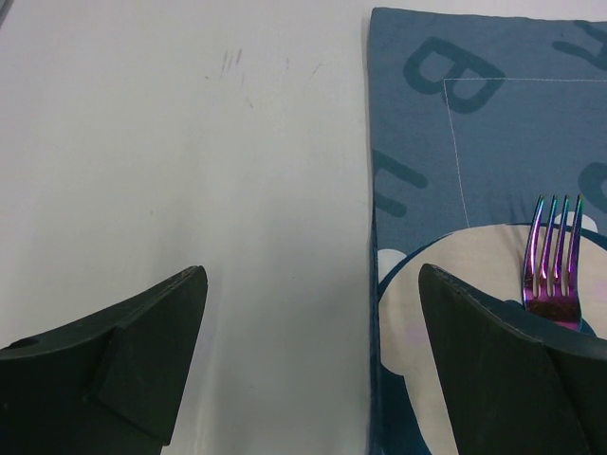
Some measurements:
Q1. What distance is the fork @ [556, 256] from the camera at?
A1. 18.4cm

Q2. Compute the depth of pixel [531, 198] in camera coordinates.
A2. 19.8cm

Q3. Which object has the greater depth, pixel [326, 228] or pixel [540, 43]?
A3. pixel [540, 43]

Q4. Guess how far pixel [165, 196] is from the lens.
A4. 20.2cm

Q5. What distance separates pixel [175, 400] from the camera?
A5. 11.8cm

